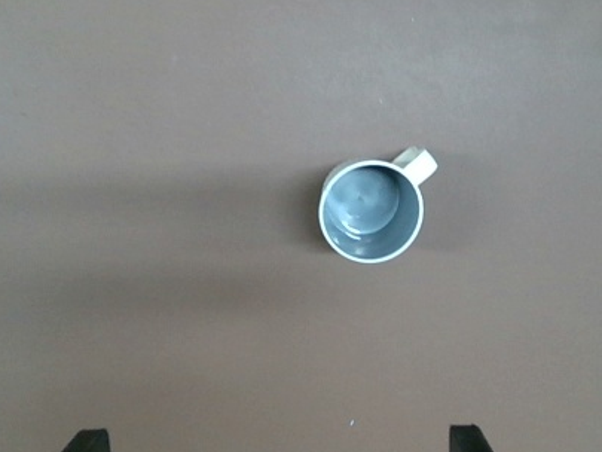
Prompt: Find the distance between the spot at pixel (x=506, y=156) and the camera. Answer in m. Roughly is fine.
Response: 0.54

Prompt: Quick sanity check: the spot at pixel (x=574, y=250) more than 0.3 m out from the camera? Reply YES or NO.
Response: YES

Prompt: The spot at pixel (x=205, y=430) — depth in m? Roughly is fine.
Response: 0.60

